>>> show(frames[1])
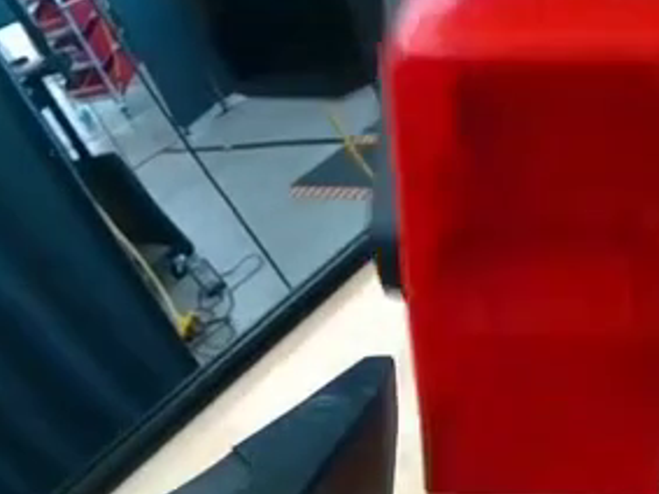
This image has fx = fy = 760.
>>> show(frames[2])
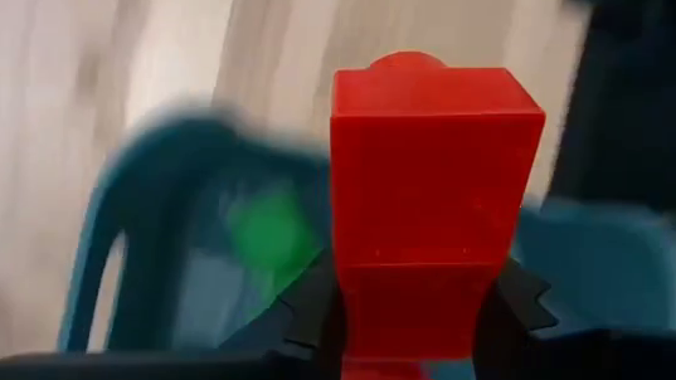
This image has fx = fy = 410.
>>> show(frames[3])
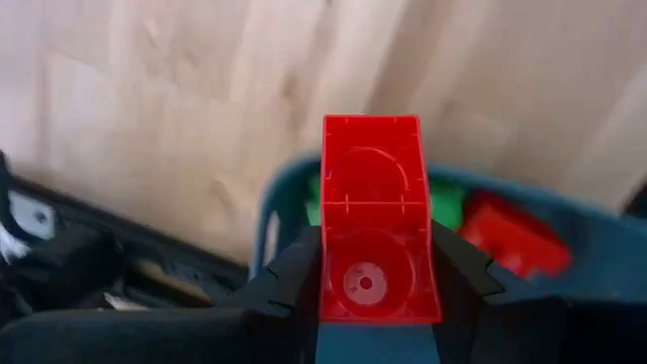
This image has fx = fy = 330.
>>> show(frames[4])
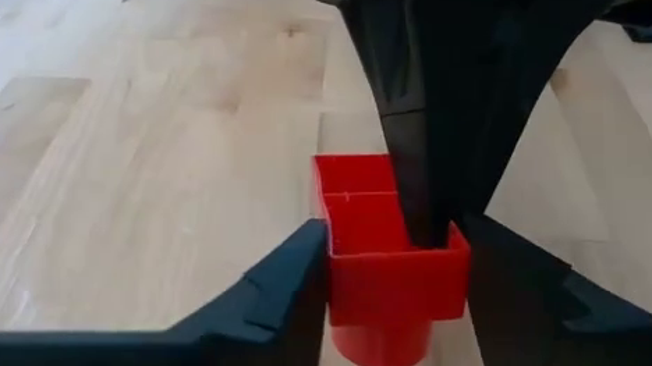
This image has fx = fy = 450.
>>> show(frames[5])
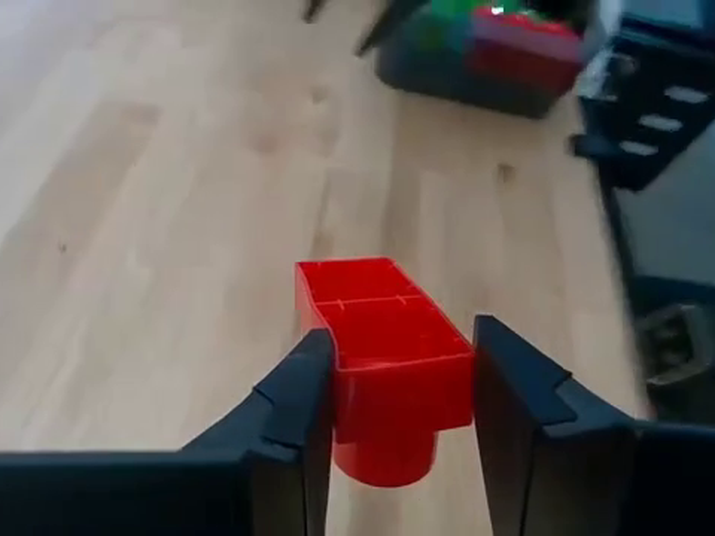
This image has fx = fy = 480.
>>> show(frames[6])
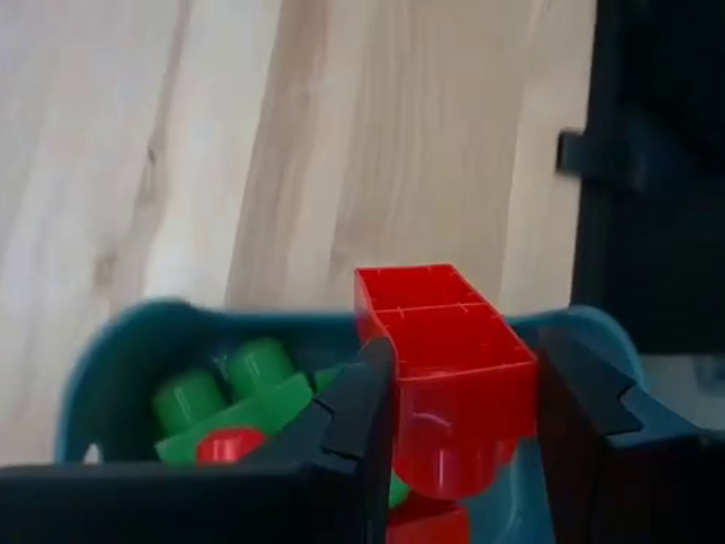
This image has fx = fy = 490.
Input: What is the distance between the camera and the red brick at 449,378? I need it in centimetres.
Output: 9.6
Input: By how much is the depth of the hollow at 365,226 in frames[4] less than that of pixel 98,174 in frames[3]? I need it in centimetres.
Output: 15.5
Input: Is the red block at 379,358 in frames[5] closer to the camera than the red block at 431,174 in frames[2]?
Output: Nope.
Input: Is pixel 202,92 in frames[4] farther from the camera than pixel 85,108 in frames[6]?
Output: Yep.
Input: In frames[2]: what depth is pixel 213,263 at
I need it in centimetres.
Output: 19.9
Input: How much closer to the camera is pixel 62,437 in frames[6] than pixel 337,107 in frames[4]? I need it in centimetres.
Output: 11.1
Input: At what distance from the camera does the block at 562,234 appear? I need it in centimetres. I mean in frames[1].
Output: 7.7
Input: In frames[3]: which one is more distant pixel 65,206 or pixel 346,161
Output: pixel 65,206
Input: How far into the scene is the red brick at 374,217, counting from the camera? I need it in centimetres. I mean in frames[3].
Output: 9.9
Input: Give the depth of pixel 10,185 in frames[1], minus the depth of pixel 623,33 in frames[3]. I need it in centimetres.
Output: 131.4
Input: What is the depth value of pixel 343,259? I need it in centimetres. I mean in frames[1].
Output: 67.7
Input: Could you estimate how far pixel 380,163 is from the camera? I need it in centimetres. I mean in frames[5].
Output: 39.4
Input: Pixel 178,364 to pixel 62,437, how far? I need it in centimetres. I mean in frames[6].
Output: 6.0
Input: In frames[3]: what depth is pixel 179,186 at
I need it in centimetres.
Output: 26.9
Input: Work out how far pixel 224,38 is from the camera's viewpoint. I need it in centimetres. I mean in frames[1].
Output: 17.9
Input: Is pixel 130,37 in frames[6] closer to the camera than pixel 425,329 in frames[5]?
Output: Nope.
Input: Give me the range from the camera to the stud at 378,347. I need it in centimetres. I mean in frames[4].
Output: 10.8
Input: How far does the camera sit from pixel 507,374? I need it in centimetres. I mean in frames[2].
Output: 6.1
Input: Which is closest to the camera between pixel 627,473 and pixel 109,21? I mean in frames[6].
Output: pixel 627,473
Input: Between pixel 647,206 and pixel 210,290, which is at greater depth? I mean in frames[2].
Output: pixel 647,206
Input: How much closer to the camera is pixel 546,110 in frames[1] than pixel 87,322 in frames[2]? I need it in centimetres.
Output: 5.3
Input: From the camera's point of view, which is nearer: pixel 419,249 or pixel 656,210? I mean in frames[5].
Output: pixel 419,249
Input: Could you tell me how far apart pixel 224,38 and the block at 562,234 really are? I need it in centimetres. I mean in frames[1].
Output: 12.1
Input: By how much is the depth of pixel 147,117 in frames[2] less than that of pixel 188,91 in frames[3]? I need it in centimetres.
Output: 4.9
